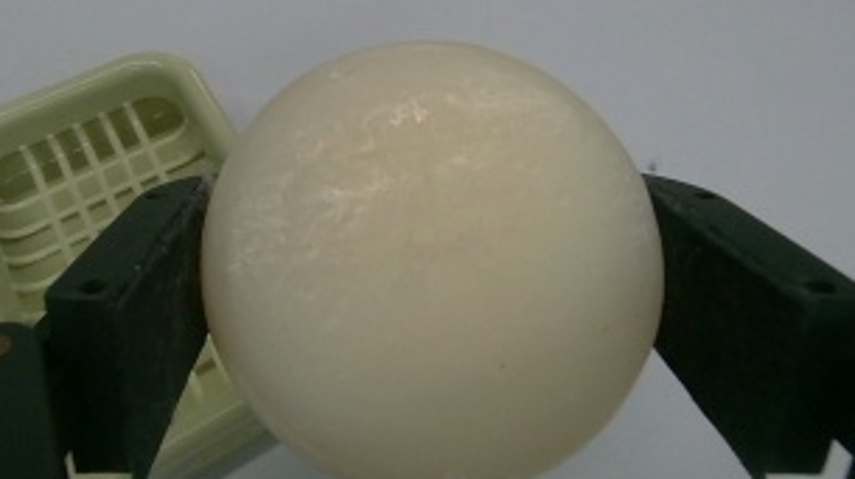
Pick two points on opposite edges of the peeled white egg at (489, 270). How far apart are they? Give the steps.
Physical size ≈ 6.2 cm
Edges: (203, 270), (660, 270)
Size in the image = 660 - 203 = 457 px
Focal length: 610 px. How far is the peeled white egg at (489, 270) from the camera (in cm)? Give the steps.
Depth = focal length · physical size / size in the image = 610 · 6.2 / 457 = 8.3 cm
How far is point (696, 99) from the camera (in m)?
0.241
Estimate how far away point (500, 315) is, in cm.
7.4
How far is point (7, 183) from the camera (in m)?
0.193
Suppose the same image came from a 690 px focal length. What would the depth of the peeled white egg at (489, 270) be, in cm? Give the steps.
Depth = focal length · physical size / size in the image = 690 · 6.2 / 457 = 9.4 cm
